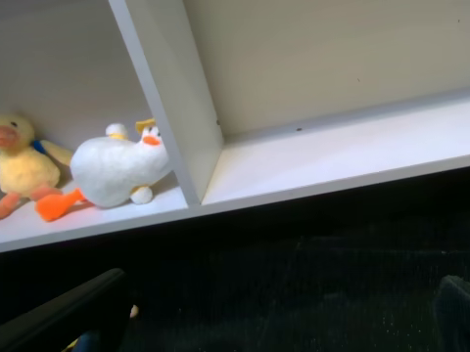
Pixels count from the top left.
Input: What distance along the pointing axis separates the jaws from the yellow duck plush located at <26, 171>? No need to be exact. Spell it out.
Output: Two hundred eighty-one millimetres.
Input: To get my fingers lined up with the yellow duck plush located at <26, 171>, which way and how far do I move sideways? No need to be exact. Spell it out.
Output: Three hundred thirty-one millimetres left.
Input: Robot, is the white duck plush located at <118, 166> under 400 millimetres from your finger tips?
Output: Yes.
